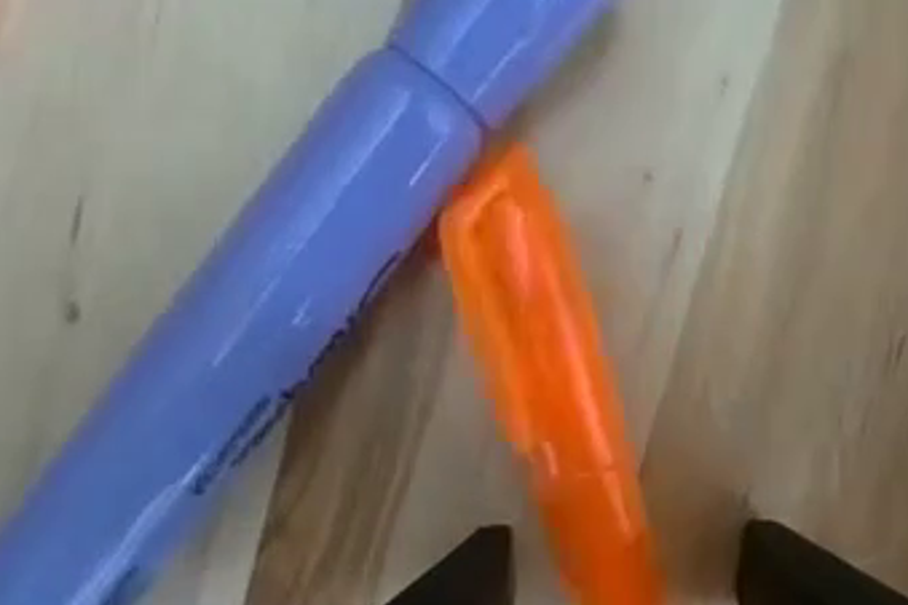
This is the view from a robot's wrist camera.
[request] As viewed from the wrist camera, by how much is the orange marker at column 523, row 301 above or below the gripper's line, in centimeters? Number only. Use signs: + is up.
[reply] +3.7
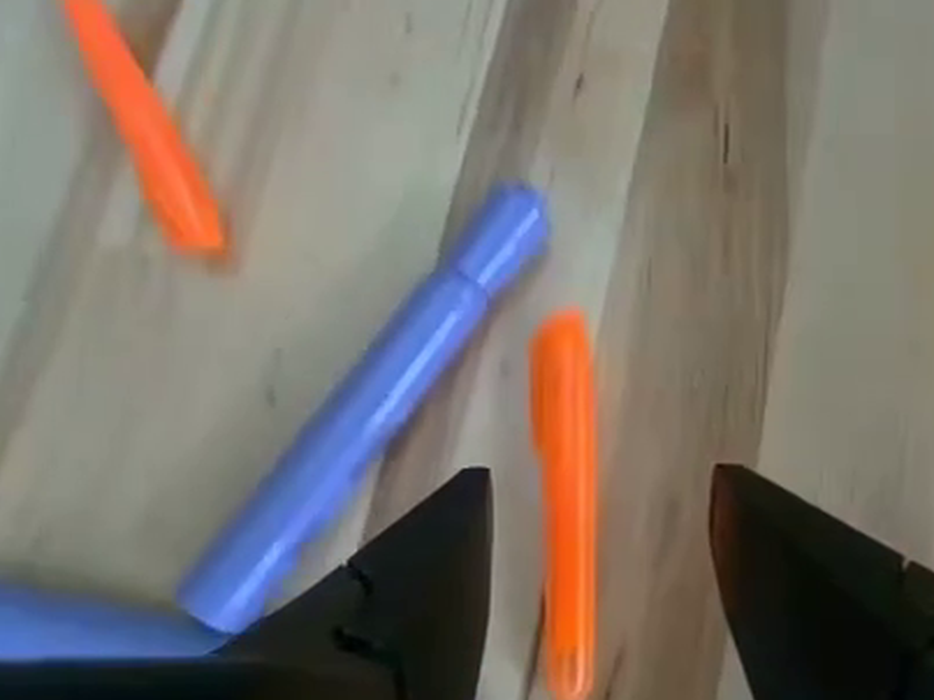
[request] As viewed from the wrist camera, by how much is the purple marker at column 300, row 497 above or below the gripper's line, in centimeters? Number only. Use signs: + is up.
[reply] -2.9
